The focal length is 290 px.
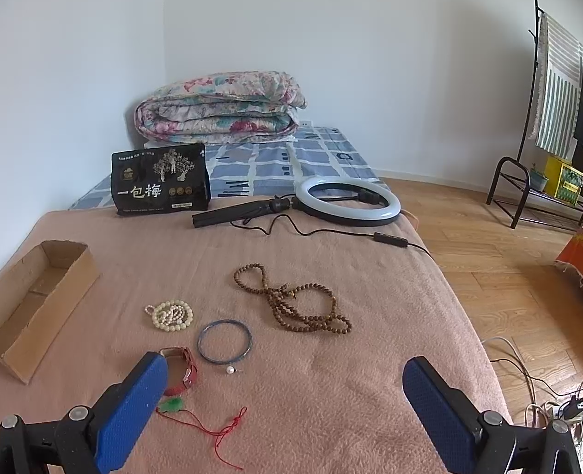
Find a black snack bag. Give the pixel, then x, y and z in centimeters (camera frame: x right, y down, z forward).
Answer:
[160,186], at (-29.2, -12.1, 58.8)

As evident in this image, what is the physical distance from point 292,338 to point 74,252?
41.7cm

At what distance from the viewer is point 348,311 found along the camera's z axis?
1.244ft

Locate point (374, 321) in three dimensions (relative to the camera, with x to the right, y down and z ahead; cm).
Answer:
(11.5, 11.3, 36.5)

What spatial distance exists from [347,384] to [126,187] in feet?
1.98

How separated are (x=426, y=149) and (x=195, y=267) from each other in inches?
68.37

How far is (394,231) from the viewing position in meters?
0.57

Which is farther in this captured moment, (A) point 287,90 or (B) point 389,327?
(A) point 287,90

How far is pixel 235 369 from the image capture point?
0.30 meters

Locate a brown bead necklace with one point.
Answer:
(294,301)

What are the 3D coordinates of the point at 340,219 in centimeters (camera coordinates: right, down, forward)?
(10.1, -3.6, 58.0)

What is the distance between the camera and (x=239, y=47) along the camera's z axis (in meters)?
1.35

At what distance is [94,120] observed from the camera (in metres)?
0.82

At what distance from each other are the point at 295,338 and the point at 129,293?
0.27 m

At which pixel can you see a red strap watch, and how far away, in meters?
[183, 368], 0.289 meters

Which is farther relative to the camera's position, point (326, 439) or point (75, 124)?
point (75, 124)

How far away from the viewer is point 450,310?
38.8 cm

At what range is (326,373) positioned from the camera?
0.30m

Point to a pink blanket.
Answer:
(326, 435)

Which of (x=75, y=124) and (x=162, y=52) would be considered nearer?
(x=75, y=124)

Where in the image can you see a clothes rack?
(567, 126)

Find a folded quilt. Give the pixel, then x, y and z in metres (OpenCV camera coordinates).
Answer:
[220, 107], at (-0.293, -0.557, 1.100)

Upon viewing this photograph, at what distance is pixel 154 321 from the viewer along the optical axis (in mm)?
342
